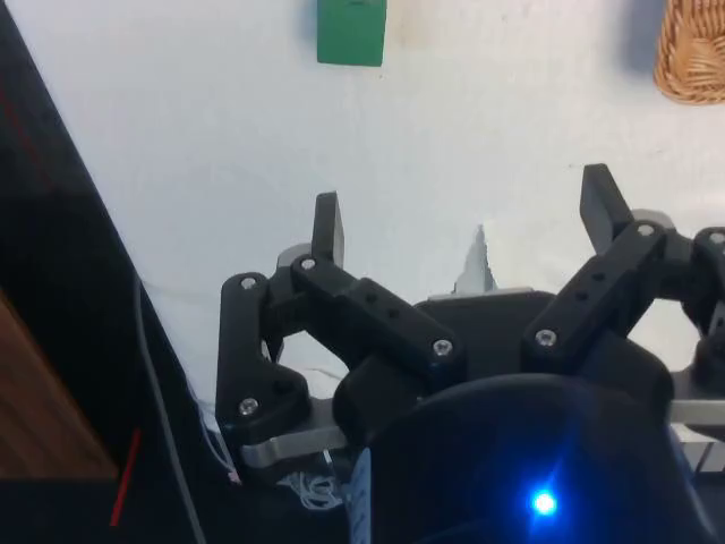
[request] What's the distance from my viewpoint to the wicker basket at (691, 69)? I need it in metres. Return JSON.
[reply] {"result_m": 0.525}
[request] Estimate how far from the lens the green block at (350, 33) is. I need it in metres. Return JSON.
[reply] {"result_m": 0.502}
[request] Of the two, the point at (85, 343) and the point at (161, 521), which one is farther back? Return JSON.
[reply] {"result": "point at (85, 343)"}
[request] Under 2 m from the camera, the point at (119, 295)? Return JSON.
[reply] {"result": true}
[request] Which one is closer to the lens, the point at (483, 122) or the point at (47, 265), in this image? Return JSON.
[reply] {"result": "point at (483, 122)"}
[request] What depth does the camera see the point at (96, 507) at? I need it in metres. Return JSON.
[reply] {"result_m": 1.191}
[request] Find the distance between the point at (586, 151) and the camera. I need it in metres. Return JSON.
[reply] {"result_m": 0.628}
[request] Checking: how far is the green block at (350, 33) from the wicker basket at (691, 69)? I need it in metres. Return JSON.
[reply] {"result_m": 0.259}
